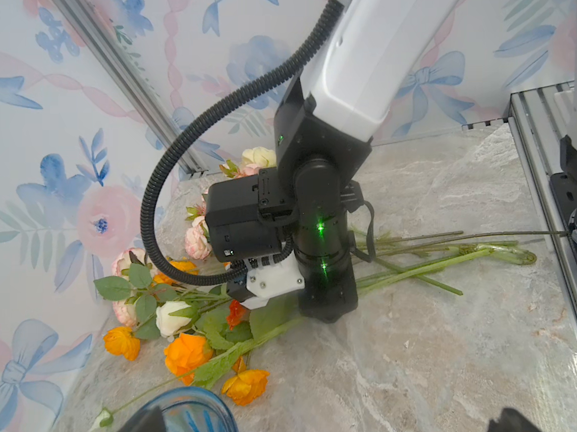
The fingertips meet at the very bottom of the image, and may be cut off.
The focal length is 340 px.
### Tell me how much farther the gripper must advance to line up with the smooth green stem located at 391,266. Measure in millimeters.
~353 mm

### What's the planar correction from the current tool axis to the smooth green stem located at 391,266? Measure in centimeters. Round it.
10 cm to the right, 17 cm down

